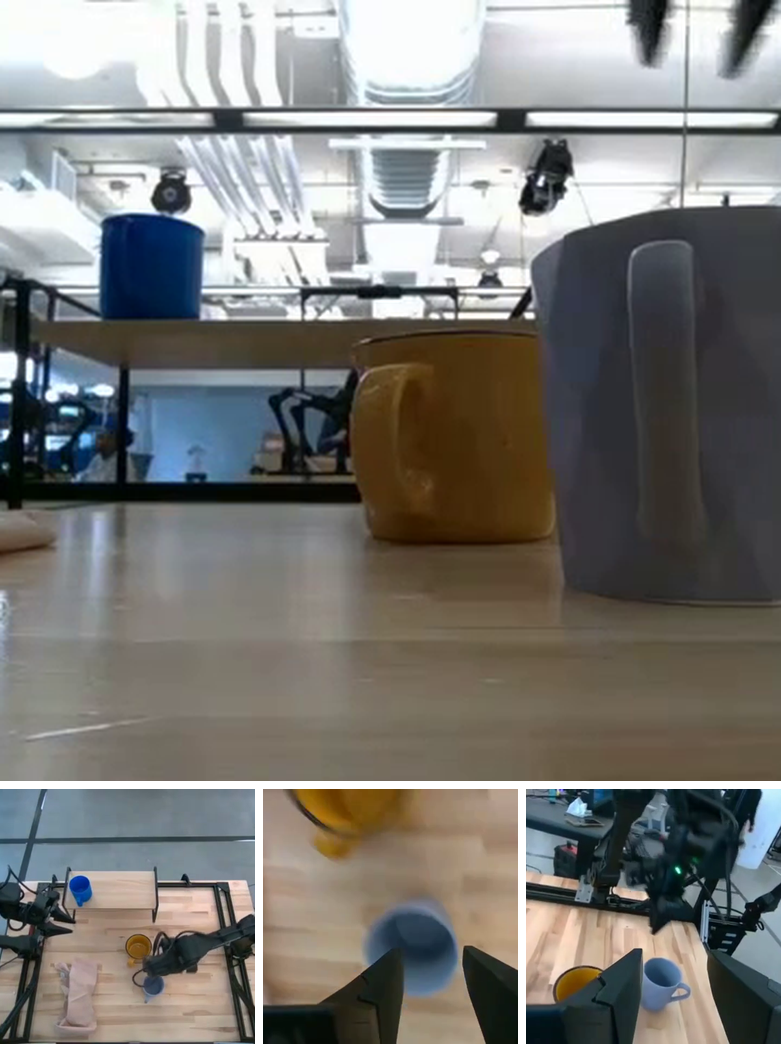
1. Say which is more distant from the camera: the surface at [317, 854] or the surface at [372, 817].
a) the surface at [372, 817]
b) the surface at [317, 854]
b
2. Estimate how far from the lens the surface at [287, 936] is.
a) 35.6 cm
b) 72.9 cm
a
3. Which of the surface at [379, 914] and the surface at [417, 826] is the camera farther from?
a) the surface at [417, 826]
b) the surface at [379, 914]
b
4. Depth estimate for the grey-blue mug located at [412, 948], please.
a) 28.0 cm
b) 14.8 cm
a
